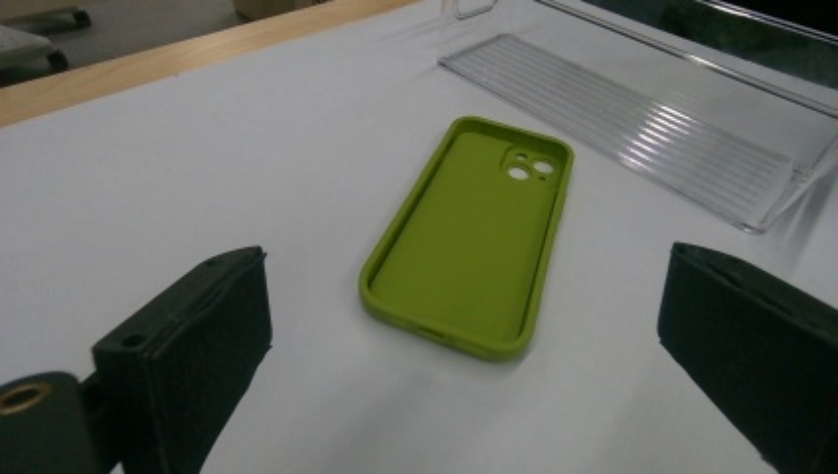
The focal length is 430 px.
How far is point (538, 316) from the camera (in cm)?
18.9
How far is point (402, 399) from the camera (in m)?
0.16
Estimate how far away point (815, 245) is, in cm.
23.2
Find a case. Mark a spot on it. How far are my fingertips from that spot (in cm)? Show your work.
Where the fingertips would meet: pixel (456, 265), depth: about 11.4 cm
Case: pixel (471, 237), depth: about 21.8 cm
Forward = object depth - fingertip depth = 21.8 - 11.4 = 10.4 cm
Right of the fingertips: about 1.7 cm
Down from the fingertips: about -0.7 cm
Distance = sqrt(forward^2 + right^2 + down^2) = sqrt(10.4^2 + 1.7^2 + (-0.7)^2) = 10.6 cm
